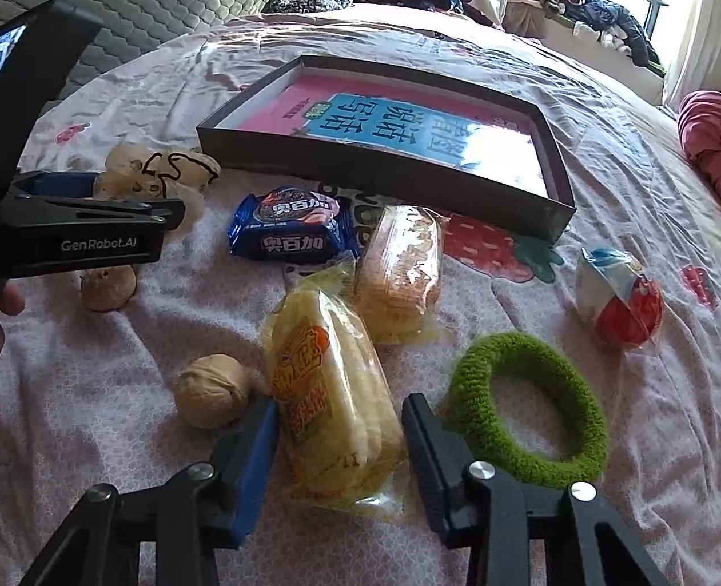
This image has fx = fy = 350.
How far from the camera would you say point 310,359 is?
The estimated depth of point 310,359 from the camera is 11.1 cm.

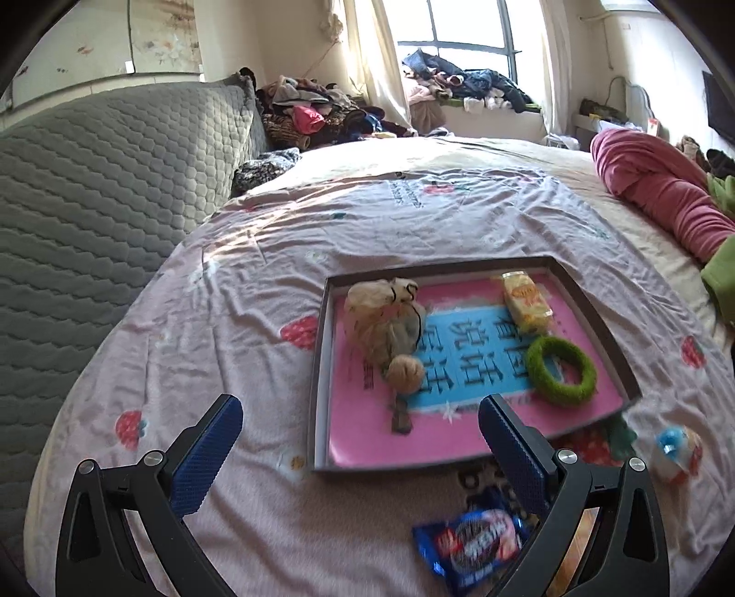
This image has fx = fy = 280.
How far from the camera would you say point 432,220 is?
The estimated depth of point 432,220 from the camera is 45.6 cm.

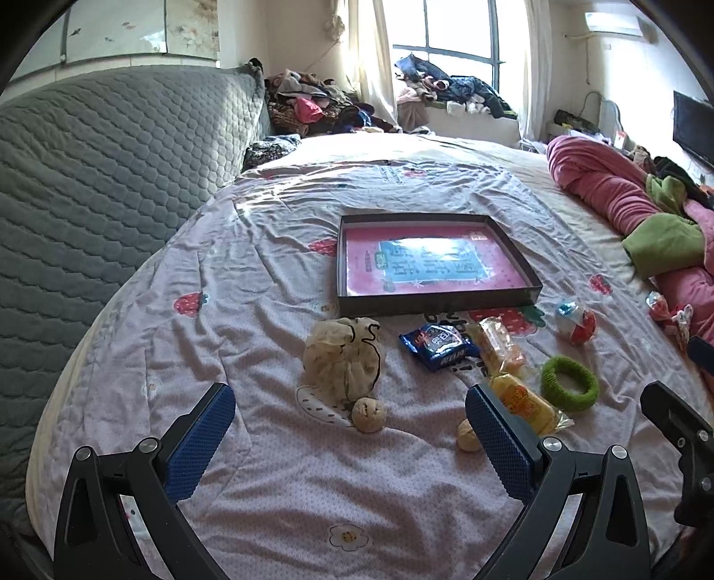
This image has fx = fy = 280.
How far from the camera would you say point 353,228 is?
The estimated depth of point 353,228 from the camera is 51.7 cm.

